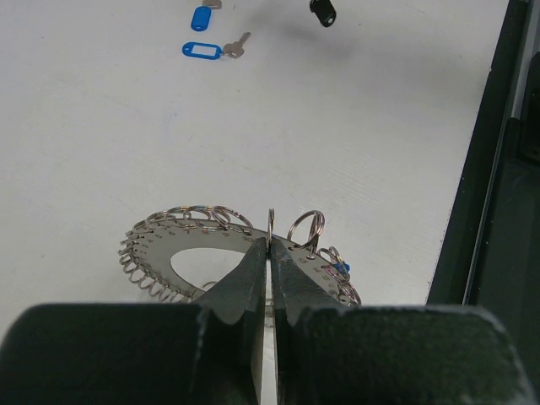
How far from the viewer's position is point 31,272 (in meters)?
0.27

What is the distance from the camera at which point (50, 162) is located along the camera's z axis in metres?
0.31

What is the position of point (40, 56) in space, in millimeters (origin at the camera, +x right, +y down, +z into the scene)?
(-269, -176, 380)

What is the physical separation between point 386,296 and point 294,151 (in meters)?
0.16

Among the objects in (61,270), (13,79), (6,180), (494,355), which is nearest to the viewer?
(494,355)

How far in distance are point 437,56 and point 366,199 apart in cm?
25.2

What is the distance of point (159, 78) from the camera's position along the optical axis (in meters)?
0.38

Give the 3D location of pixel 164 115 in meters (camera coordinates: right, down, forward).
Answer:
(-0.114, -0.099, 0.352)

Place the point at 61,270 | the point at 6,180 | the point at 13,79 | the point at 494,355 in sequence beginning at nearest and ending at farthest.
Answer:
the point at 494,355 → the point at 61,270 → the point at 6,180 → the point at 13,79

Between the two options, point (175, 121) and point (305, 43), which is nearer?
point (175, 121)

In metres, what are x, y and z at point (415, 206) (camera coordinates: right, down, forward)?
(0.140, -0.001, 0.321)

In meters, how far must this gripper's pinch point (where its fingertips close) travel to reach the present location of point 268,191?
0.17

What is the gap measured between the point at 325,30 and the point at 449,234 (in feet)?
1.01

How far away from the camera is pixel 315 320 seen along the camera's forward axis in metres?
0.03

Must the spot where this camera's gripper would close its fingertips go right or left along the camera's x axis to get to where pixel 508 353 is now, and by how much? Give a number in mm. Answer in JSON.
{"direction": "right", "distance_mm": 25}

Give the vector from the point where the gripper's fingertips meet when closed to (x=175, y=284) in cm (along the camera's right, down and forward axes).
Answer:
(-7.6, 4.4, 11.4)

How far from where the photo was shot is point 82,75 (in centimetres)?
37.1

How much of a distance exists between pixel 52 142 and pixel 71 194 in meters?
0.07

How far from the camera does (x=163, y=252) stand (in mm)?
214

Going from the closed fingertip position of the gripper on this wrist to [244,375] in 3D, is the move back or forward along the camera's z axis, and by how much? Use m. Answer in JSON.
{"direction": "back", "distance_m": 0.089}

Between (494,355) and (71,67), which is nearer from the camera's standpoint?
(494,355)

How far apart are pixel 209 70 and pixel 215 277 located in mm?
248

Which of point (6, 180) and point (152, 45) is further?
point (152, 45)

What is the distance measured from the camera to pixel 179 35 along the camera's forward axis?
0.41m

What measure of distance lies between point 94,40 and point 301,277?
43.8 cm

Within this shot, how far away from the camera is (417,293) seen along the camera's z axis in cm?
28.1

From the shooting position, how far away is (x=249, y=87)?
0.38m
